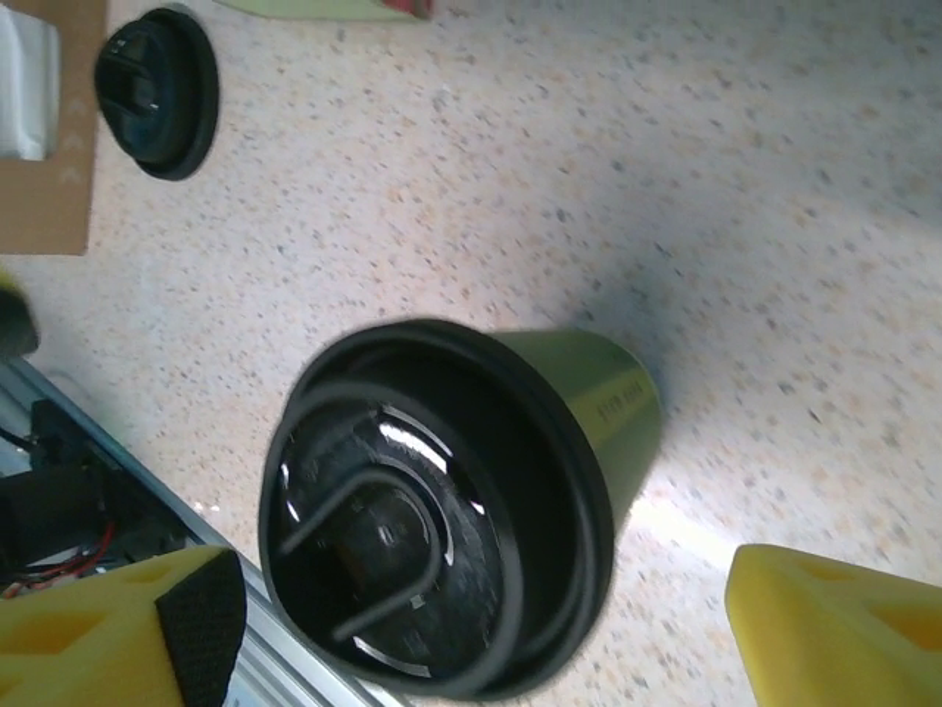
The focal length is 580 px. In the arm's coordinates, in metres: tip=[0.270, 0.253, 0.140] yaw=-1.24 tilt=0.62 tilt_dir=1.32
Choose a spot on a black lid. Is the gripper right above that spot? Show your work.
Black lid: pixel (155, 69)
Going straight down, the gripper lands at: (507, 551)
Offset right in the image ~ -0.268 m
Offset up in the image ~ 0.162 m
Image right, in the arm's axes = (cos(yaw), sin(yaw)) = (cos(-1.24), sin(-1.24)) = (0.325, -0.946)
Image up, in the arm's axes = (-sin(yaw), cos(yaw)) = (0.946, 0.325)
Move = offset right * image right + offset up * image up = -0.268 * (0.325, -0.946) + 0.162 * (0.946, 0.325) = (0.066, 0.306) m
New position = tip + move = (0.270, 0.253) + (0.066, 0.306) = (0.336, 0.559) m
Length of the move = sqrt(0.066**2 + 0.306**2) = 0.313 m
Lined up (within 0.02 m)? 0.313 >= 0.02, so no
